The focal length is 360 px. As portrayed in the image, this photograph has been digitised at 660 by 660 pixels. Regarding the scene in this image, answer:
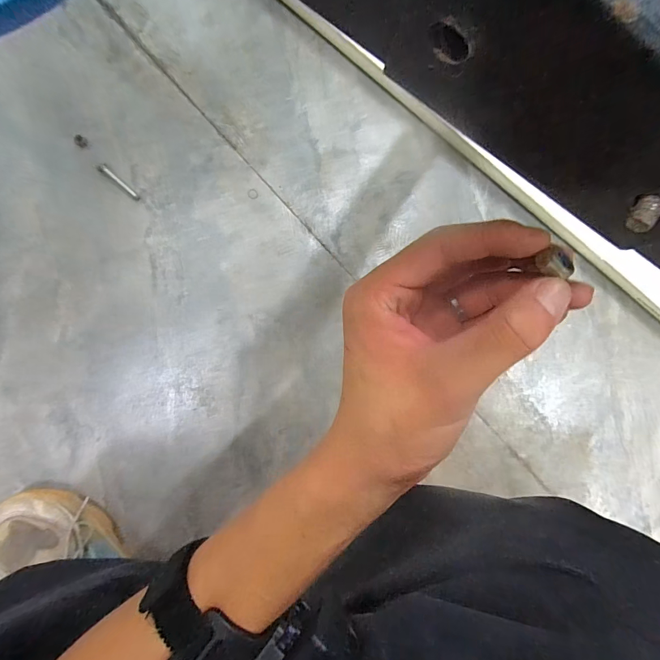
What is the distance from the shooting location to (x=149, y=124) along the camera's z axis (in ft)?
1.578

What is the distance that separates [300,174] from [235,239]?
0.131 metres

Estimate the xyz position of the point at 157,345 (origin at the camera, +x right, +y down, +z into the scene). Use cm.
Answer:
(-22.4, 2.0, 47.0)

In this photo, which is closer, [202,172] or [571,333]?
[202,172]

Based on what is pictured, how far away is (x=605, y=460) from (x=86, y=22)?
3.231ft

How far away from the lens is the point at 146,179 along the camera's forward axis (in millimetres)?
477

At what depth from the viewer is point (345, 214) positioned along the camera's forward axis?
52.4 centimetres

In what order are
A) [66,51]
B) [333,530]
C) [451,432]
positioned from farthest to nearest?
[66,51], [333,530], [451,432]

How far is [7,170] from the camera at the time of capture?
0.452m

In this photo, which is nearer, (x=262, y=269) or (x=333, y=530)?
(x=333, y=530)

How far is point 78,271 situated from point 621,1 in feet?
1.767

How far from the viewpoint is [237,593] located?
15.9 centimetres

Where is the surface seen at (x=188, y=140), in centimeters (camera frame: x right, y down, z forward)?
(-19.1, -25.7, 48.9)

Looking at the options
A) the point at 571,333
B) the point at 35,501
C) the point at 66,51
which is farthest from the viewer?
the point at 571,333

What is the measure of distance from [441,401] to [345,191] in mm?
453

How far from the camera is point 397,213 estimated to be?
537mm

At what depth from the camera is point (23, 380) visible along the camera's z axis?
441 mm

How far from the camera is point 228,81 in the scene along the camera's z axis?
1.620 feet

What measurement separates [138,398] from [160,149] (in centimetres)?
33.0

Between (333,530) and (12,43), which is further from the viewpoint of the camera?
(12,43)

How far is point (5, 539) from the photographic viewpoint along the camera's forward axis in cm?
37.6

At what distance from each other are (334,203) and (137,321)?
31.3cm

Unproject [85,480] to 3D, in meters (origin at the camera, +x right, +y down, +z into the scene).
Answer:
(-0.304, 0.186, 0.448)
